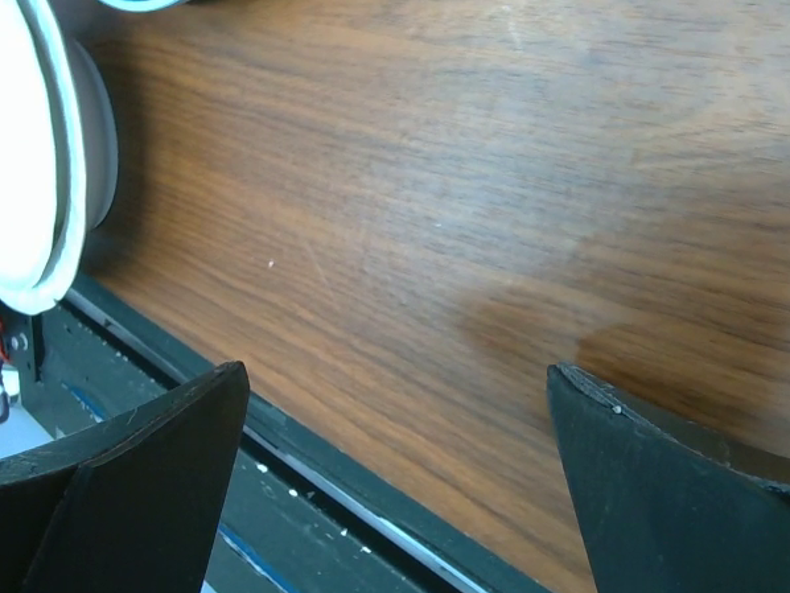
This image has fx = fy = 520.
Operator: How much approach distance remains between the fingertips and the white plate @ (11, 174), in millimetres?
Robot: Around 151 millimetres.
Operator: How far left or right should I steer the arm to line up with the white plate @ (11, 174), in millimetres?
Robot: Left 208 millimetres.
